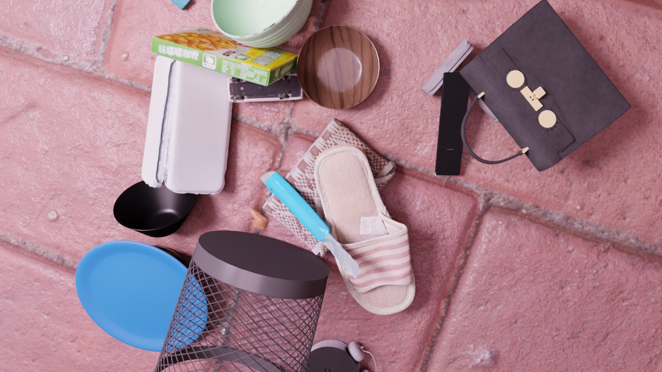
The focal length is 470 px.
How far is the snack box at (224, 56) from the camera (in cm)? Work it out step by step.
Edge pixels: (153, 37), (288, 73)
Physical size across the view ≈ 19.9 cm
Size in the image = sqrt((288 - 153)^2 + (73 - 37)^2) = 140 px
Distance from the camera = focal length * physical size / size in the image = 470 * 19.9 / 140 = 66.8 cm
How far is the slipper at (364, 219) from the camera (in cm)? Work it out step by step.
Edge pixels: (344, 144), (391, 314)
Physical size across the view ≈ 25.1 cm
Size in the image = sqrt((391 - 344)^2 + (314 - 144)^2) = 176 px
Distance from the camera = focal length * physical size / size in the image = 470 * 25.1 / 176 = 67.0 cm
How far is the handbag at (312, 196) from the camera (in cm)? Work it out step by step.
Edge pixels: (365, 143), (292, 232)
Physical size across the view ≈ 17.4 cm
Size in the image = sqrt((365 - 292)^2 + (232 - 143)^2) = 115 px
Distance from the camera = focal length * physical size / size in the image = 470 * 17.4 / 115 = 71.1 cm
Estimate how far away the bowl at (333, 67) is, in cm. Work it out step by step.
Edge pixels: (338, 25), (338, 109)
Physical size across the view ≈ 12.4 cm
Size in the image = 109 - 25 = 84 px
Distance from the camera = focal length * physical size / size in the image = 470 * 12.4 / 84 = 69.4 cm
